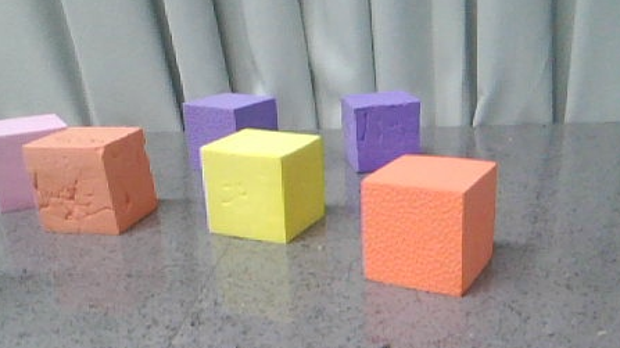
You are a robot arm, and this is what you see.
distance from the orange foam cube at (427, 204) to the lime-green foam cube at (264, 175) is roughly 12.7 centimetres
Edge to edge, the lime-green foam cube at (264, 175) spans 8.3 centimetres.
The camera depth at the orange foam cube at (427, 204) is 36.0 centimetres.
